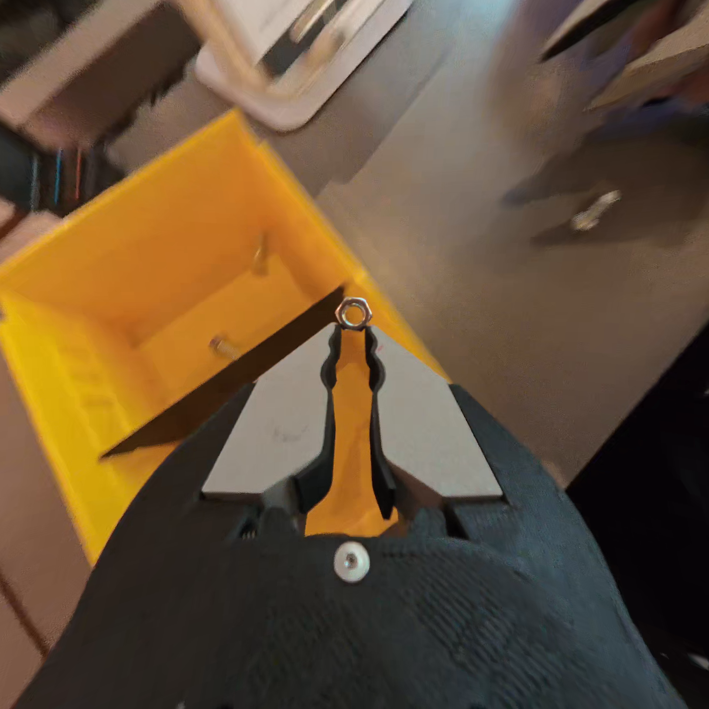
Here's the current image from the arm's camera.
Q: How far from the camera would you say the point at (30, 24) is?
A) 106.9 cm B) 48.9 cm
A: A
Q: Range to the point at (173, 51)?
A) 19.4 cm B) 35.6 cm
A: B
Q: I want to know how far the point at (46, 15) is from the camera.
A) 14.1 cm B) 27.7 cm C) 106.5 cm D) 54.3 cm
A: C
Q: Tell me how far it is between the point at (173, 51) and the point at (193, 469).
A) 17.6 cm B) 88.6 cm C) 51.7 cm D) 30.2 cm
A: C
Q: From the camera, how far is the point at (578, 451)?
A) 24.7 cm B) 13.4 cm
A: A
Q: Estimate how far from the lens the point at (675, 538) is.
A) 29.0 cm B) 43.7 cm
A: A
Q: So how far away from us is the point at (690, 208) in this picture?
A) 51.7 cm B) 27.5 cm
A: B
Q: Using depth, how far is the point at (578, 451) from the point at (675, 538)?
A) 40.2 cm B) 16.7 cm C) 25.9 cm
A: B
